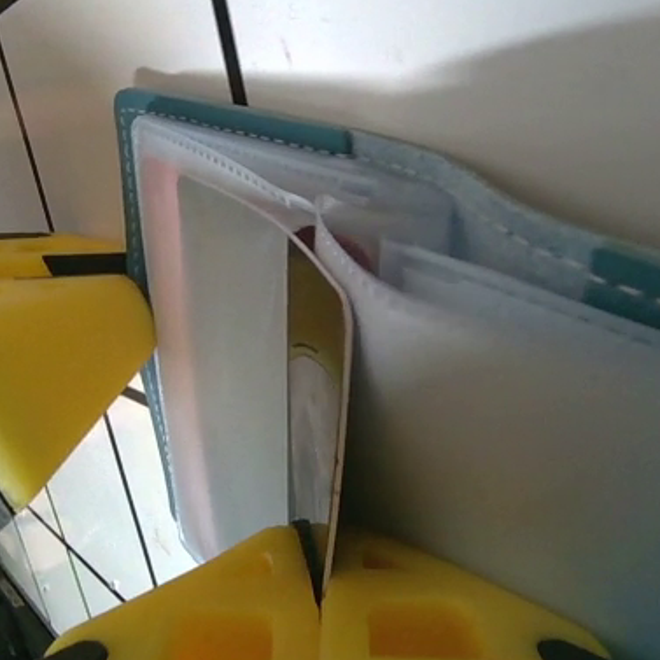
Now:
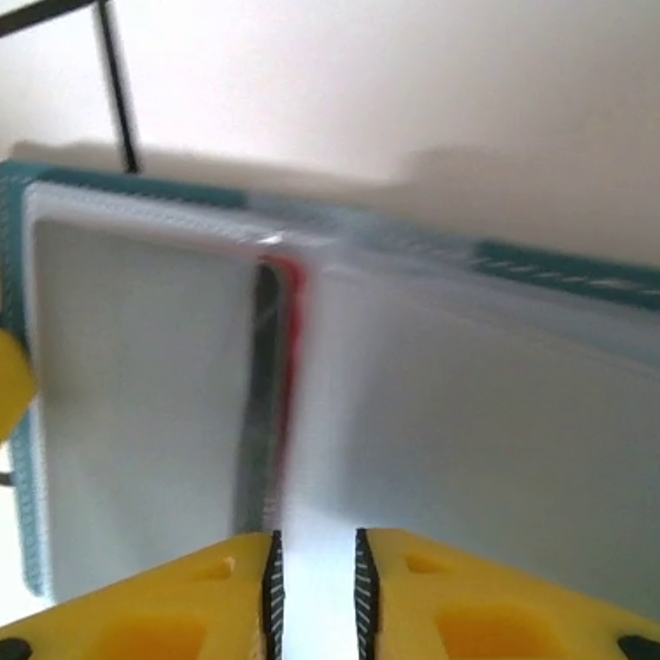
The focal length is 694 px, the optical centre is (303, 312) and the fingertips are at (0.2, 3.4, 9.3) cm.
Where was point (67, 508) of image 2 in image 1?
[182, 455]
